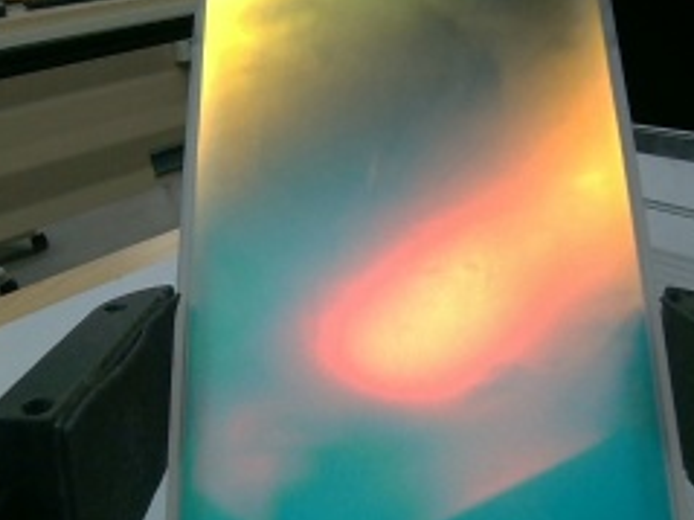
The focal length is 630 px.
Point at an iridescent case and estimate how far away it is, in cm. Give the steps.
Pixel: (422, 469)
Opposite edges: (181, 286), (640, 286)
Apparent size = 640 − 181 = 459 px
Actual size ≈ 7.2 cm
Distance from the camera = focal length × actual size ÷ apparent size = 630 × 7.2 ÷ 459 = 9.9 cm
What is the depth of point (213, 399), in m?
0.095
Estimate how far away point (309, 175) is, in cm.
10.6
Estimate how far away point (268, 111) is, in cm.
11.1
